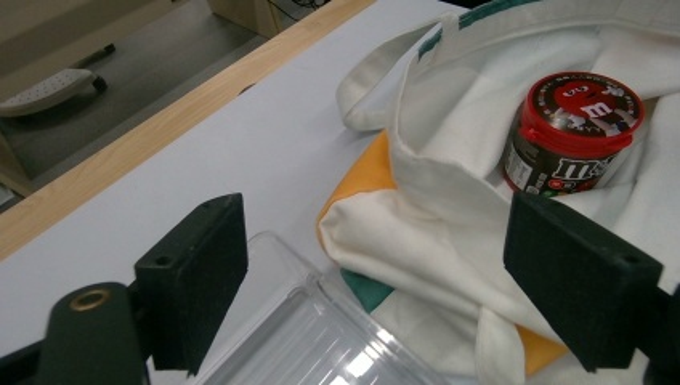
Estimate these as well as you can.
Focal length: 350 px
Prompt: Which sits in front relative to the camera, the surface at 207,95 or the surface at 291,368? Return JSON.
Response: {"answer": "surface at 291,368"}

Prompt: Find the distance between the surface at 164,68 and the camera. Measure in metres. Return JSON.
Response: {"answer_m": 1.623}

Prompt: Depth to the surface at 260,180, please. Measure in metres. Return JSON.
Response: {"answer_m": 0.316}

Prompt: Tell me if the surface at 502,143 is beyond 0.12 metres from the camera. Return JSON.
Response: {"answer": true}

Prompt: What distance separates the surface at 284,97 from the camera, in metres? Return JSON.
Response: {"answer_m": 0.382}

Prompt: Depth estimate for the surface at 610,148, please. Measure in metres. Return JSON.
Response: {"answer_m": 0.203}

